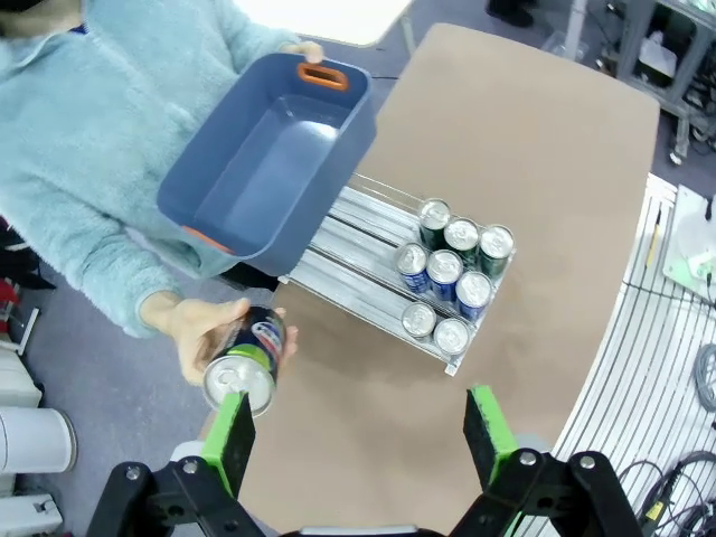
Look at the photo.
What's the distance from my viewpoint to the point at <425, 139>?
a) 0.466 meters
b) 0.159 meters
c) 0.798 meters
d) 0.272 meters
c
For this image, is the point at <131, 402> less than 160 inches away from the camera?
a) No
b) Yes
b
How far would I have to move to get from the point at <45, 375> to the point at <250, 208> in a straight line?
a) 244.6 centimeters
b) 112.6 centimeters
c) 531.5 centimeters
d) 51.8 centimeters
a
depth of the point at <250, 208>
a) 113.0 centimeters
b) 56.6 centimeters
b
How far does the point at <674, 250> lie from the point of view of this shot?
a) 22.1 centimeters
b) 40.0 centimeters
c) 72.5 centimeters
c
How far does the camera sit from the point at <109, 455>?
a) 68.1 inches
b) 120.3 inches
a
